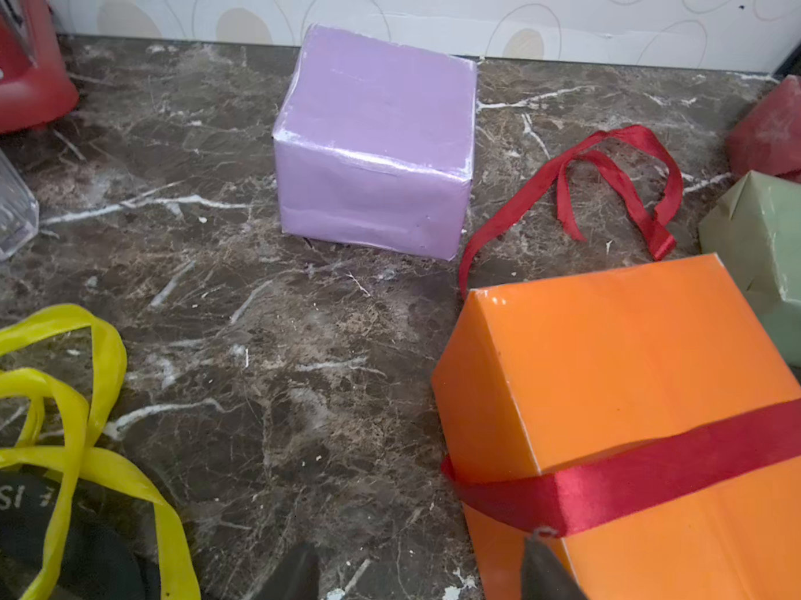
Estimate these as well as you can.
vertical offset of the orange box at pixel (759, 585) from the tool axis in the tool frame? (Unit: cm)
down 4.1
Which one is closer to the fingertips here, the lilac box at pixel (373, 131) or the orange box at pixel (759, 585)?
orange box
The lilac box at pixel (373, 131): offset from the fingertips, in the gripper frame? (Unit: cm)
left 2.8; up 9.1; forward 22.4
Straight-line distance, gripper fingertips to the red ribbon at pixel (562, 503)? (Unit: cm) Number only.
6.5
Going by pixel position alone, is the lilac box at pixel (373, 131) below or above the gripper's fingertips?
above
